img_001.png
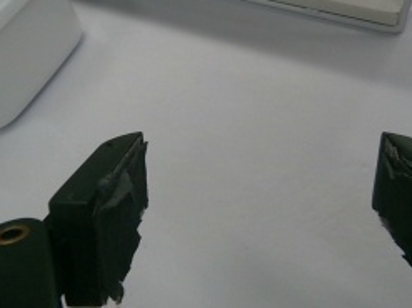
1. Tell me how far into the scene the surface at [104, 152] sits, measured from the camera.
~9.0cm
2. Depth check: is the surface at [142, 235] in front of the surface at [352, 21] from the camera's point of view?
yes
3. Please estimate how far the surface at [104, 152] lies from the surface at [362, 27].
~20.6cm
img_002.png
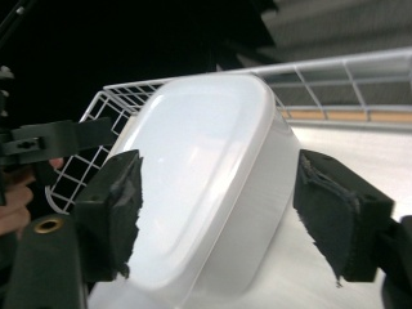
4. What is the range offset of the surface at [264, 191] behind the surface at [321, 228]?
~24.9cm
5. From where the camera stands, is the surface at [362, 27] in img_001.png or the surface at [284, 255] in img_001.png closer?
the surface at [284, 255] in img_001.png
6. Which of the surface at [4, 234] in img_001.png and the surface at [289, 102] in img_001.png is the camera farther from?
the surface at [289, 102] in img_001.png
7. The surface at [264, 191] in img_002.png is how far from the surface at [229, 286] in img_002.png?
~12.3cm
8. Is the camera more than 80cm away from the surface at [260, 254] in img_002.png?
no
